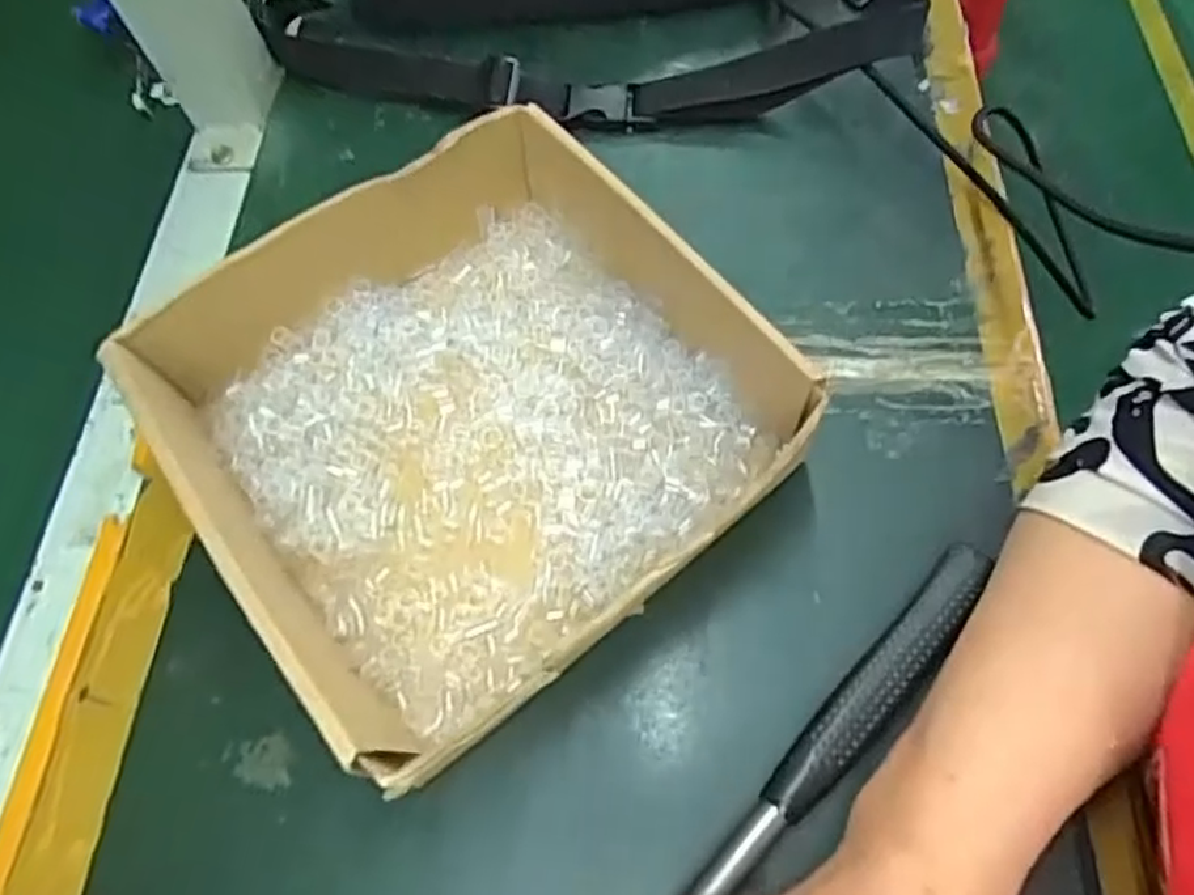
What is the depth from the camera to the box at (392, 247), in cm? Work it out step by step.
Edges: (226, 590), (713, 269)
Real span across the line of sight: about 23.8 cm
Span in the image = sqrt((713 - 226)^2 + (590 - 269)^2) = 583 px
Focal length: about 890 px
Distance = focal length * real span / span in the image = 890 * 23.8 / 583 = 36.3 cm
